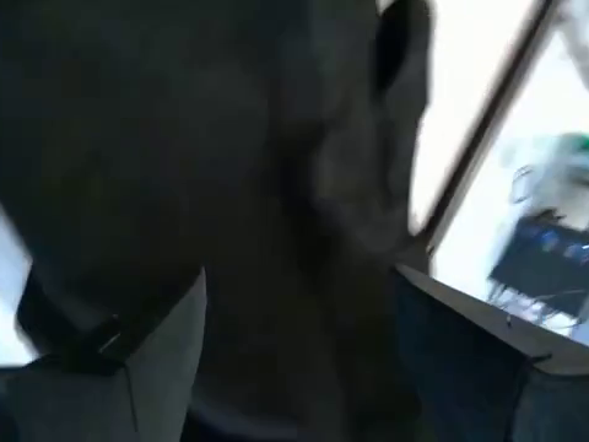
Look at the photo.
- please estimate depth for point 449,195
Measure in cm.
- approximately 43.5 cm
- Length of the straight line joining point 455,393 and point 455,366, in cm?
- approximately 0.5 cm
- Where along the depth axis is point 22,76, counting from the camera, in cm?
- approximately 14.3 cm
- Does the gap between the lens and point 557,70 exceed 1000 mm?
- yes
